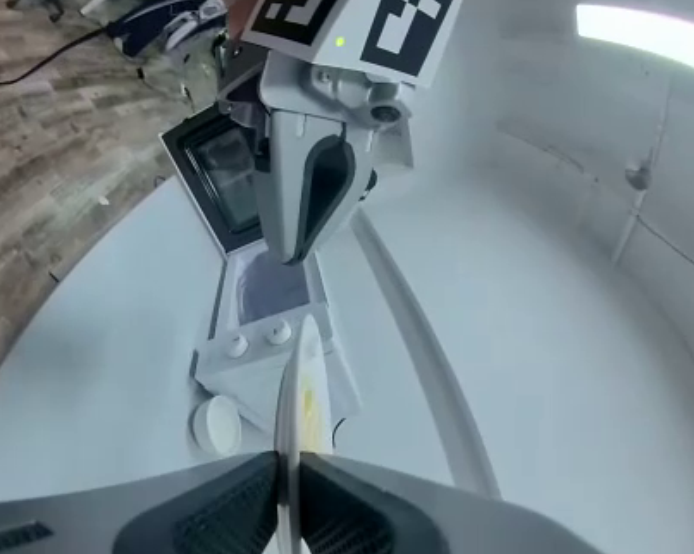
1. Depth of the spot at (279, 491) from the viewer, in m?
0.08
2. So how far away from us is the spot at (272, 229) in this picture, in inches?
7
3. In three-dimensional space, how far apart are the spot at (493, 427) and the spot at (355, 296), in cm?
133
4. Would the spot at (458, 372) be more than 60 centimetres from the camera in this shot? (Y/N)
Y.
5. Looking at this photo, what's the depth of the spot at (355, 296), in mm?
2107
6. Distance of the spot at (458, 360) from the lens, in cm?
139
